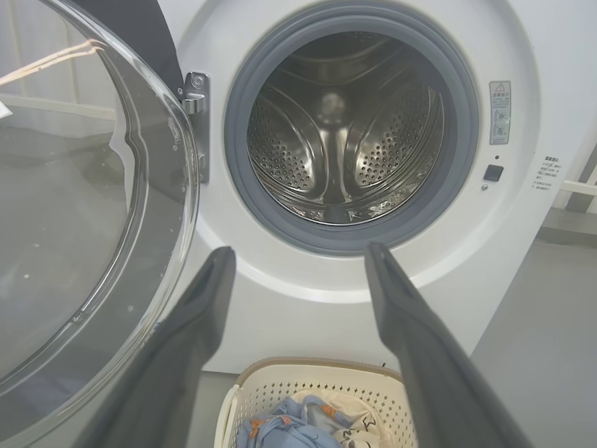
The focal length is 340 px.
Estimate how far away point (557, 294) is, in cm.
101.1
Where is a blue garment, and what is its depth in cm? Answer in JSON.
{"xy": [301, 425], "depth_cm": 45.4}
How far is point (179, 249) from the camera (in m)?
0.325
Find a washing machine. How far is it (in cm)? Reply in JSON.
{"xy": [317, 158], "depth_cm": 48.1}
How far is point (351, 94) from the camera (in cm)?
44.2
